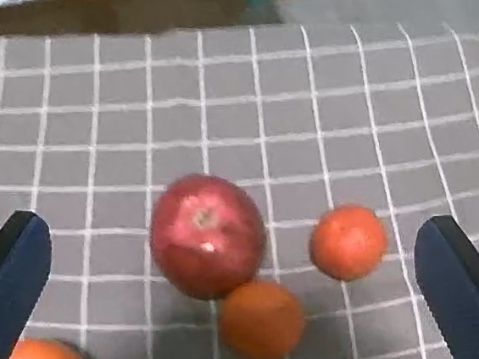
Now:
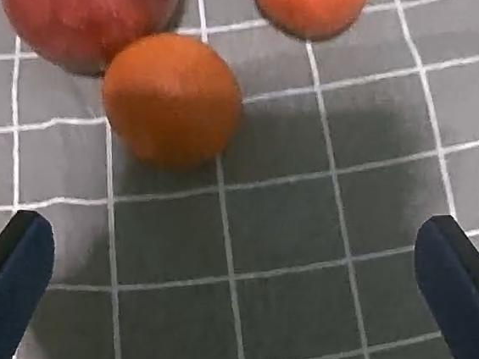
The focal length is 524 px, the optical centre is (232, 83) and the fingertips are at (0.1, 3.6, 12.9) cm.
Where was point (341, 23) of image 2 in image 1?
[365, 271]
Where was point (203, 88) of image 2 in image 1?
[280, 313]
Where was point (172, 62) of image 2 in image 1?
[263, 298]
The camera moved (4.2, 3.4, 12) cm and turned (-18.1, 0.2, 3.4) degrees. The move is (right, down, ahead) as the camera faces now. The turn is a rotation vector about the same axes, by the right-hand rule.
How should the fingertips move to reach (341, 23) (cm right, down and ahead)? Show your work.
Match in image 1: (365, 271)
Lens distortion: too large to triangulate
Depth by eye ≈ 18.6 cm
Right of the camera = (x - centre x) * depth / focal length = (341 - 232) * 18.6 / 524 = 3.9 cm
Down from the camera = (y - centre y) * depth / focal length = (23 - 83) * 18.6 / 524 = -2.1 cm
Offset = (right, down, depth) - fingertips = (3.9, -2.1, 18.6) - (0.1, 3.6, 12.9) = (3.8, -5.7, 5.7) cm
Between the fingers? no
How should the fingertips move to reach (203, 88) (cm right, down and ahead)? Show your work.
Match in image 1: (280, 313)
Lens distortion: too large to triangulate
Depth by eye ≈ 16.2 cm
Right of the camera = (x - centre x) * depth / focal length = (203 - 232) * 16.2 / 524 = -0.9 cm
Down from the camera = (y - centre y) * depth / focal length = (88 - 83) * 16.2 / 524 = 0.2 cm
Offset = (right, down, depth) - fingertips = (-0.9, 0.2, 16.2) - (0.1, 3.6, 12.9) = (-1.0, -3.4, 3.3) cm
Between the fingers? no
